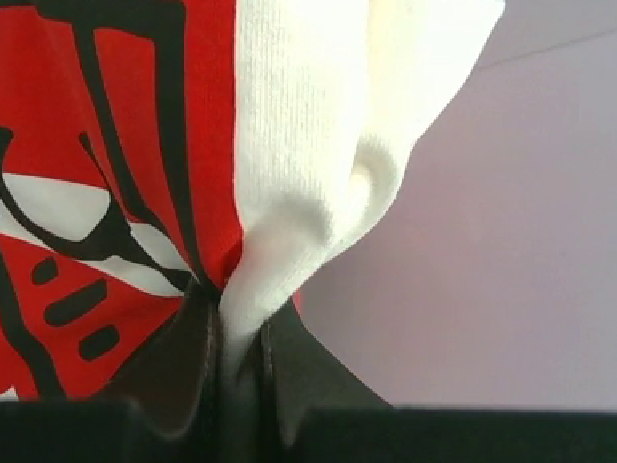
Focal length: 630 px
* **the spot at [249, 396] z-depth:** 0.100m
* **the spot at [481, 188] z-depth:** 0.442m
* **the spot at [577, 361] z-depth:** 0.385m
* **the spot at [366, 332] z-depth:** 0.477m
* **the spot at [593, 201] z-depth:** 0.395m
